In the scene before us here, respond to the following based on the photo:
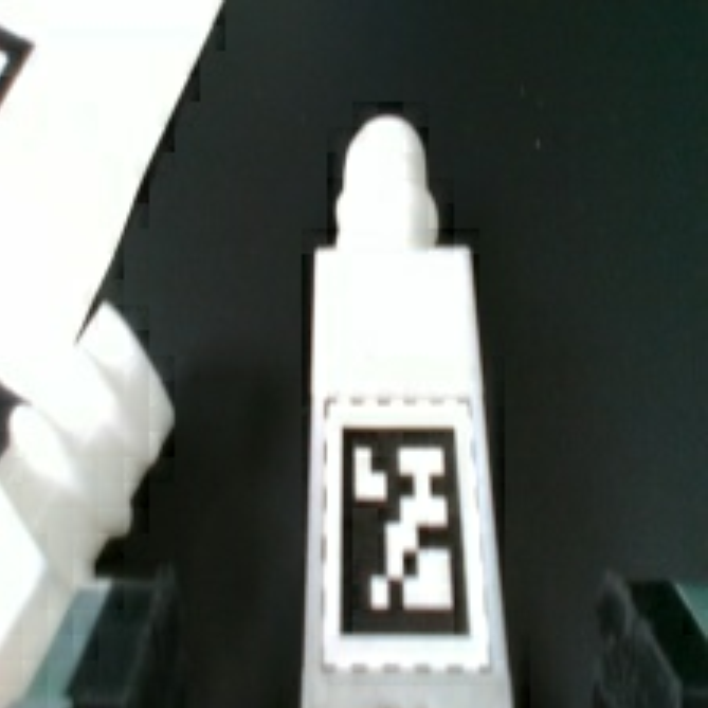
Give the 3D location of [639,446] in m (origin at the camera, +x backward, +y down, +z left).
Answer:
(-0.118, 0.012, -0.067)

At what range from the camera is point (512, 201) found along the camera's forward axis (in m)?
0.140

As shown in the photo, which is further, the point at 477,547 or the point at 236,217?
the point at 236,217

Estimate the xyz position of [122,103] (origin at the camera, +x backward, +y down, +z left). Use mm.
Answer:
(-148, -41, 68)

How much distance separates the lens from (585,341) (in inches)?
4.98

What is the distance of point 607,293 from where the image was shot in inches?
5.16

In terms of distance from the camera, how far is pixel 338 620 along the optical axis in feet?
0.246

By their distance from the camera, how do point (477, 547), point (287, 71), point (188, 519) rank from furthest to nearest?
point (287, 71) > point (188, 519) > point (477, 547)

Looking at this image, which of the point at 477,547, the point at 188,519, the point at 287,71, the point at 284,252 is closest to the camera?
the point at 477,547

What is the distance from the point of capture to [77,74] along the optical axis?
0.497 ft

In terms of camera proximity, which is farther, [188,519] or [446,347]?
[188,519]

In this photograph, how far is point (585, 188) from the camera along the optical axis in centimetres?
14.2

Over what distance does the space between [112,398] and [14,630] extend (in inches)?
1.05

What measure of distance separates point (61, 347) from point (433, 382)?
9.3 cm

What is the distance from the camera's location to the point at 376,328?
0.091m

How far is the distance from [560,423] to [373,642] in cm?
6.6

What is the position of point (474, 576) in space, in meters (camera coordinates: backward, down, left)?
(-0.077, 0.019, -0.019)

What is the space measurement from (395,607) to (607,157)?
4.37 inches

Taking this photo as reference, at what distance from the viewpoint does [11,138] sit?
144mm

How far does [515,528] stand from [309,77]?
9.5 cm

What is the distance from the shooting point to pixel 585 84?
6.08 inches

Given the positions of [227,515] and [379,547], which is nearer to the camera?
[379,547]
